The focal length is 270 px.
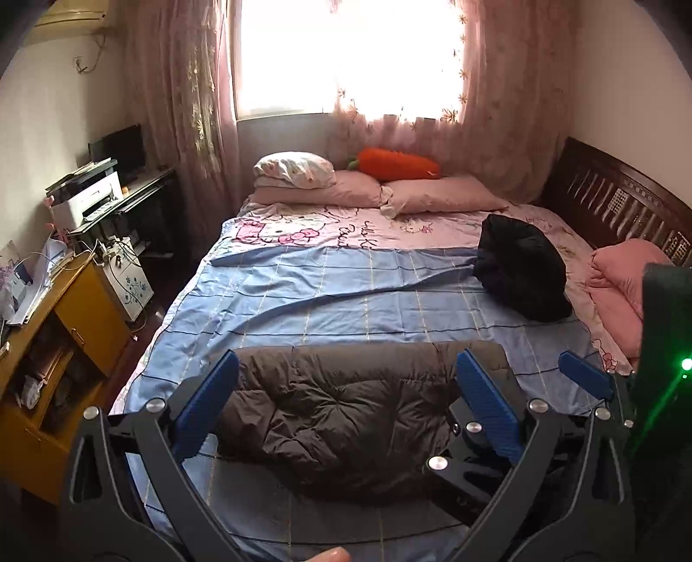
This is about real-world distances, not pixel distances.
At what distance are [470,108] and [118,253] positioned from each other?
2216 millimetres

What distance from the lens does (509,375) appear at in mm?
426

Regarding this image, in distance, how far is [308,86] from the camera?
1290 millimetres

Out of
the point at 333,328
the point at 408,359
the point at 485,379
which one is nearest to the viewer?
the point at 485,379

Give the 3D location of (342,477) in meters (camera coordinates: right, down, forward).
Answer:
(-0.006, 0.294, 0.305)

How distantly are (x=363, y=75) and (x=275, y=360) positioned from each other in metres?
1.495

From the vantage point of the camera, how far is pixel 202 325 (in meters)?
0.655

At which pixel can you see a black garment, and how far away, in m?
[521, 270], 0.676 m

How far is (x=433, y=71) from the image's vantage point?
44.57 inches

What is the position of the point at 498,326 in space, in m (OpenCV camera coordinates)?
(0.437, 0.147, 0.667)

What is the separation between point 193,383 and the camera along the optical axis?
8.7 centimetres

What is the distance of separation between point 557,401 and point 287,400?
633 millimetres

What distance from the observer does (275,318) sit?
0.689 metres

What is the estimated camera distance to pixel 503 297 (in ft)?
2.349

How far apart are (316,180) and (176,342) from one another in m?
0.966

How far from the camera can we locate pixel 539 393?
478mm

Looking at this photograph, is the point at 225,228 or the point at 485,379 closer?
the point at 485,379

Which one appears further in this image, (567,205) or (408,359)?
(567,205)
